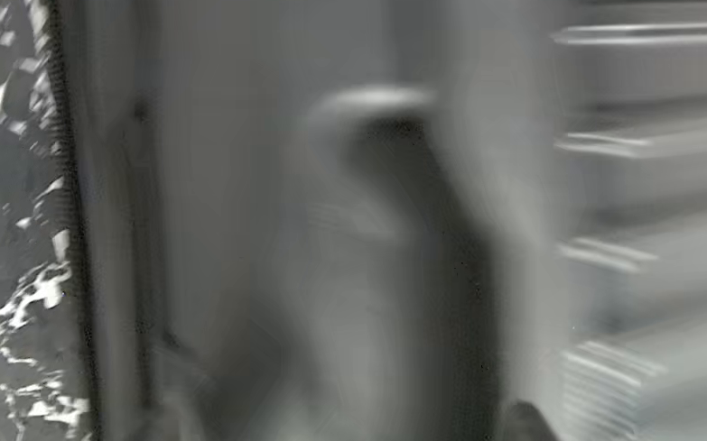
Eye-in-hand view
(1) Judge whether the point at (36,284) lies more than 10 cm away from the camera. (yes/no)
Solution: Yes
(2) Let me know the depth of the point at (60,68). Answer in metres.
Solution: 0.264 m
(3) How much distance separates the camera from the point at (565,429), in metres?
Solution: 0.149 m
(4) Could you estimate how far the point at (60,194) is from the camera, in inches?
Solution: 10.6 in
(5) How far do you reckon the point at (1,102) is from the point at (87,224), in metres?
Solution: 0.062 m
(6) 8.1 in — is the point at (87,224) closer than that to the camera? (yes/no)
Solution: No
